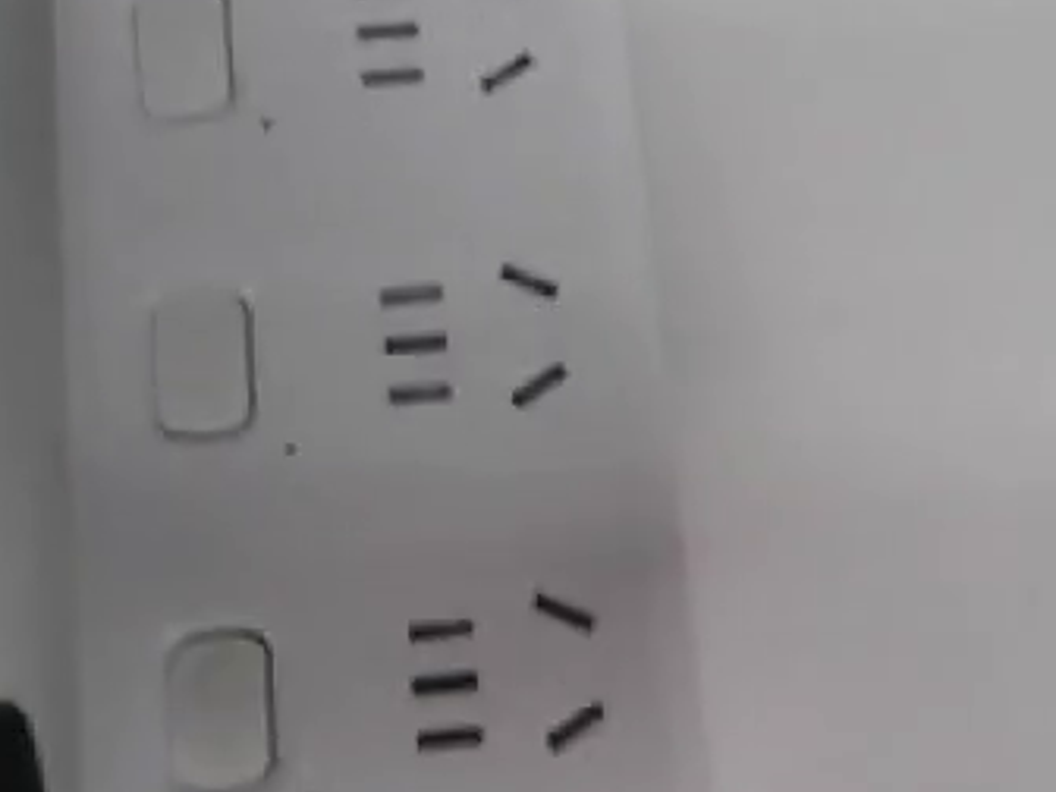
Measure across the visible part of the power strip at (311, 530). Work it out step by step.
Real size: about 7.1 cm
Edges: (81, 539), (674, 518)
Size in the image = sqrt((674 - 81)^2 + (539 - 518)^2) = 593 px
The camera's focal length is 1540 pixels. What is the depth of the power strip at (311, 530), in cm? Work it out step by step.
Depth = focal length * real size / size in the image = 1540 * 7.1 / 593 = 18.4 cm
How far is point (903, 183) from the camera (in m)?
0.232
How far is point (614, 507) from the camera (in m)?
0.189
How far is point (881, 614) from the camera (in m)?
0.219
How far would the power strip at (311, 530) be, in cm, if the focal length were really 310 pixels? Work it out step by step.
Depth = focal length * real size / size in the image = 310 * 7.1 / 593 = 3.7 cm
